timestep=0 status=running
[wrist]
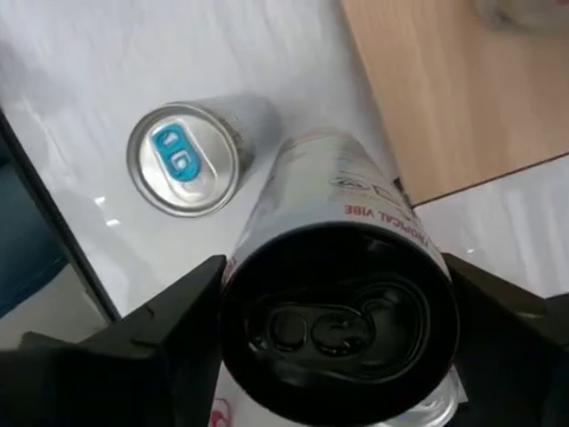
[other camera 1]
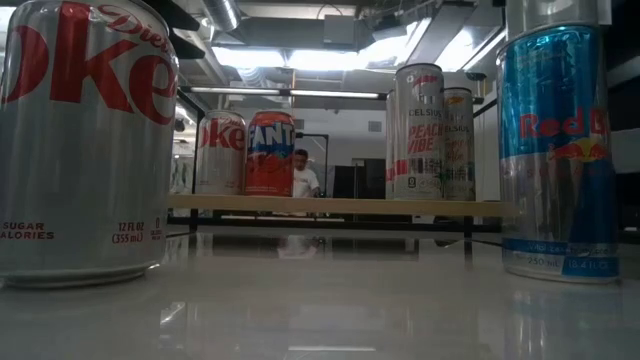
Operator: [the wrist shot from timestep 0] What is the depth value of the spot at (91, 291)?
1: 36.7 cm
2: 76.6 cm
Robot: 1
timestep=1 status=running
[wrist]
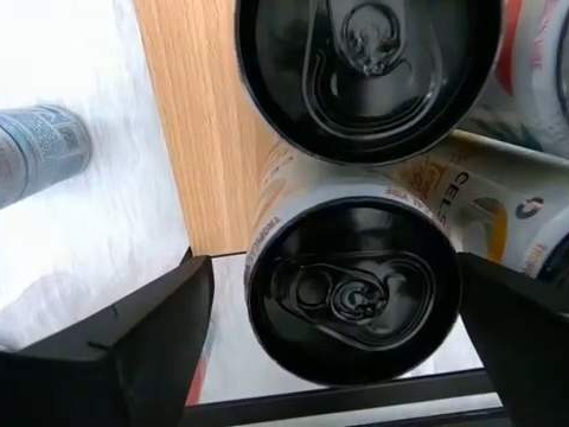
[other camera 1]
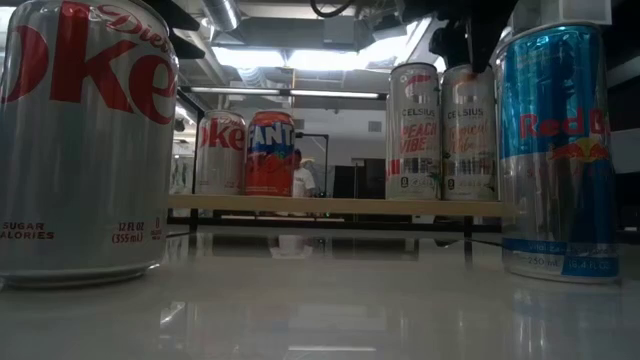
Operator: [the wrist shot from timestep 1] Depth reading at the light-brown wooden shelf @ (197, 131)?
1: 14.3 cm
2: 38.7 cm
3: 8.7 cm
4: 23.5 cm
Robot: 4
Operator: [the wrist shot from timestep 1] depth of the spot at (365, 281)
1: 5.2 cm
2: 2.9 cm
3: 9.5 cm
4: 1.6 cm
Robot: 3
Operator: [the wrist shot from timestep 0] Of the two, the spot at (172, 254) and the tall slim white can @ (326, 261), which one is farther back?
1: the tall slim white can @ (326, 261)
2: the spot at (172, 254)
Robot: 2
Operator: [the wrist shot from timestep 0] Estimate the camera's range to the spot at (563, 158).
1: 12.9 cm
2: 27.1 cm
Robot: 2
